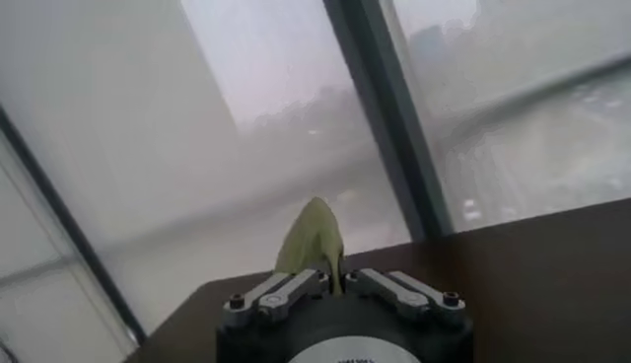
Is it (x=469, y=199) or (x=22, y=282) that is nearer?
(x=469, y=199)

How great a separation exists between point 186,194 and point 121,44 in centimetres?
38.7

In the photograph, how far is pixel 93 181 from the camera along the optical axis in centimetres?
87.5

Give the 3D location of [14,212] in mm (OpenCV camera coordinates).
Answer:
(-889, 74, 941)

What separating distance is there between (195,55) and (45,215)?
2.197 ft

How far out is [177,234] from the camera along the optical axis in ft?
2.886

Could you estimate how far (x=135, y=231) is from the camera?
0.904 m

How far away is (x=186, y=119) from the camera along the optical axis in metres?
0.792

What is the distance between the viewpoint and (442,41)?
62.5cm

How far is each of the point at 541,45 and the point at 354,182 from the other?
439 mm

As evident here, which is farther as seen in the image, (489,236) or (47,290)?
(47,290)

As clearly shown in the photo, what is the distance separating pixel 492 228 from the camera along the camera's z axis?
1.765 feet

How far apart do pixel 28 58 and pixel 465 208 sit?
3.669 feet

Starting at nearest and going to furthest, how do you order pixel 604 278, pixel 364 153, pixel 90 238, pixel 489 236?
pixel 604 278 < pixel 489 236 < pixel 364 153 < pixel 90 238

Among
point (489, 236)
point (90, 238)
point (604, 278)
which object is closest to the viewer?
point (604, 278)

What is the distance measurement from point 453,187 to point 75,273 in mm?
1105

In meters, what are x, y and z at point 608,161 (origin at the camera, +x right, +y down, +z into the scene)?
(0.560, -0.050, 0.619)

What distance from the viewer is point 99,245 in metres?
0.938

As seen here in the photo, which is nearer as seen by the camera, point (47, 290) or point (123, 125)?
point (123, 125)

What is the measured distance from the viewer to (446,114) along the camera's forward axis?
0.687 meters

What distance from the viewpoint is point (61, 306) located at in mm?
1026

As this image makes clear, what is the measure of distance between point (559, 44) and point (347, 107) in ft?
1.308

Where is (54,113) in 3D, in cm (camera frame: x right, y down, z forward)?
(-68.1, -18.9, 83.1)
